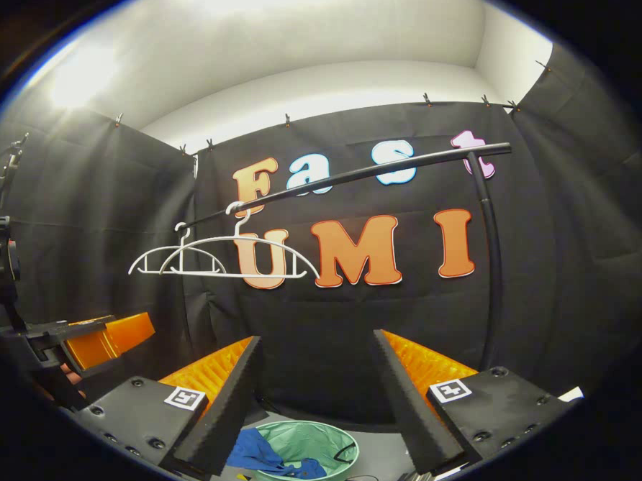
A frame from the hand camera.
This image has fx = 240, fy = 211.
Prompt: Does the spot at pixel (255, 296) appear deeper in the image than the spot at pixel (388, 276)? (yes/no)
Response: yes

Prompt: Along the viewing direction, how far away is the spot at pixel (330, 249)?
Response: 100.9 centimeters

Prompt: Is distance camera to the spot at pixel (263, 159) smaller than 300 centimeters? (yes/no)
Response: yes

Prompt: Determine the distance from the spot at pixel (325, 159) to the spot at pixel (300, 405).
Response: 150.7 centimeters

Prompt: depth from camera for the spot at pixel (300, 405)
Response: 97.1 centimeters

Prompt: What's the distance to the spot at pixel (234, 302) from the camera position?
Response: 118.3 centimeters

